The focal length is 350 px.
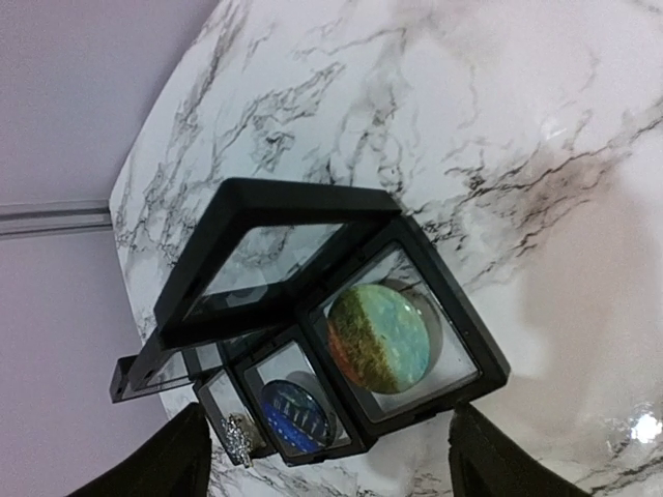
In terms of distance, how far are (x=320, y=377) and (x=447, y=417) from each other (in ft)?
0.193

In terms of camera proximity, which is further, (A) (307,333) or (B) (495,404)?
(A) (307,333)

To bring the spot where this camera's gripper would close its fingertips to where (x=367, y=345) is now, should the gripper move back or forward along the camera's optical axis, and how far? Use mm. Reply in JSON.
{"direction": "forward", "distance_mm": 33}

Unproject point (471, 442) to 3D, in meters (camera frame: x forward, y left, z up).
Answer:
(0.077, -0.037, -0.052)

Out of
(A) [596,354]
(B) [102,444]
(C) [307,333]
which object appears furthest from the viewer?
(B) [102,444]

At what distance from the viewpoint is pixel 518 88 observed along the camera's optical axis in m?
0.097

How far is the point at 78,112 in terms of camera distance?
9.17 inches

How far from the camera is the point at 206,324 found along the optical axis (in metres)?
0.125

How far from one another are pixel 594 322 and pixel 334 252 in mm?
93

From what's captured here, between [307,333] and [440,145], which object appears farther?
[307,333]

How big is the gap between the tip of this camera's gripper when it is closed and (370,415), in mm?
53

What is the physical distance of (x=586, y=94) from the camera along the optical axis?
0.271 ft

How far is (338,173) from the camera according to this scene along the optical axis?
147mm

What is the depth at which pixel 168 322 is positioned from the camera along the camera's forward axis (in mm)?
108

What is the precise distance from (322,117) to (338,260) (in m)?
0.064

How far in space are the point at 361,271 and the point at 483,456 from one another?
0.083 m

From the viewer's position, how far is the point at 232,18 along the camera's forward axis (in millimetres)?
187

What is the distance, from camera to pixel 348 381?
5.62 inches

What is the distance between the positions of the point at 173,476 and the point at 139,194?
0.287 metres

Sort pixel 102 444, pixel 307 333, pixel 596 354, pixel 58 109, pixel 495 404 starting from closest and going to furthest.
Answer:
pixel 596 354 < pixel 495 404 < pixel 307 333 < pixel 58 109 < pixel 102 444

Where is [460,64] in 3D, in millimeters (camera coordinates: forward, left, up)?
(108, -46, 63)

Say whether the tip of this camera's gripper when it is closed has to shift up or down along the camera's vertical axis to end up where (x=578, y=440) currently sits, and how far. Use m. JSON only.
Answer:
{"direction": "down", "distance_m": 0.017}

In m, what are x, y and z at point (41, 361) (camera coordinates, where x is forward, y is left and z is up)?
(0.279, 0.310, -0.128)

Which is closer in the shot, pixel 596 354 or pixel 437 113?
pixel 596 354

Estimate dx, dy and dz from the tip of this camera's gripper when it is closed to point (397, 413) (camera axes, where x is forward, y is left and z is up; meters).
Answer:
(0.037, -0.027, -0.016)

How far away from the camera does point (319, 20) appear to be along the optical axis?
0.145m

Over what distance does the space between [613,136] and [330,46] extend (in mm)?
120
